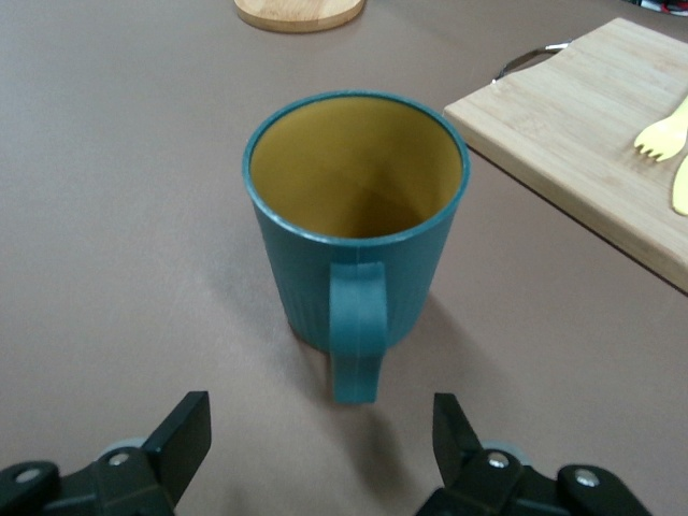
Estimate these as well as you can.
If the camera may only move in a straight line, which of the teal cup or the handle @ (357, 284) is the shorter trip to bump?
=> the handle
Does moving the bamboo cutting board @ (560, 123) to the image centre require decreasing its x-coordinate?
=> yes
